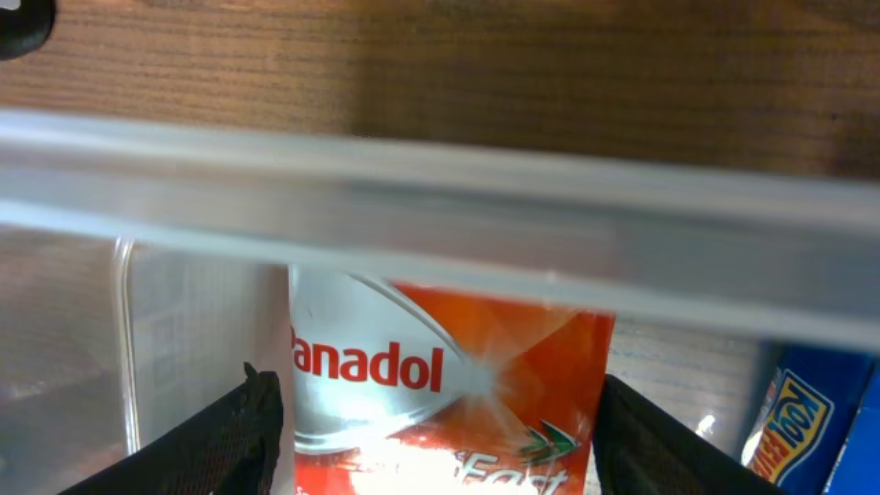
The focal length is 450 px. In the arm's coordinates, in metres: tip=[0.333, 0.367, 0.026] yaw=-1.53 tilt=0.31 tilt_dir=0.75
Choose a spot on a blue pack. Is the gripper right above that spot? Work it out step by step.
Blue pack: pixel (820, 377)
Where the gripper would land: (435, 409)
Gap right in the picture ≈ 0.078 m
Gap up in the picture ≈ 0.008 m
Picture right, in the arm's axes = (cos(yaw), sin(yaw)) = (cos(-1.53), sin(-1.53)) = (0.041, -0.999)
Picture up, in the arm's axes = (-sin(yaw), cos(yaw)) = (0.999, 0.041)
Move = gap right × picture right + gap up × picture up = 0.078 × (0.041, -0.999) + 0.008 × (0.999, 0.041) = (0.011, -0.078) m
Target = tip + move = (0.333, 0.367) + (0.011, -0.078) = (0.344, 0.289) m
Length of the move = √(0.011² + (-0.078)²) = 0.079 m
Lined up (within 0.02 m)? 0.079 ≥ 0.02, so no
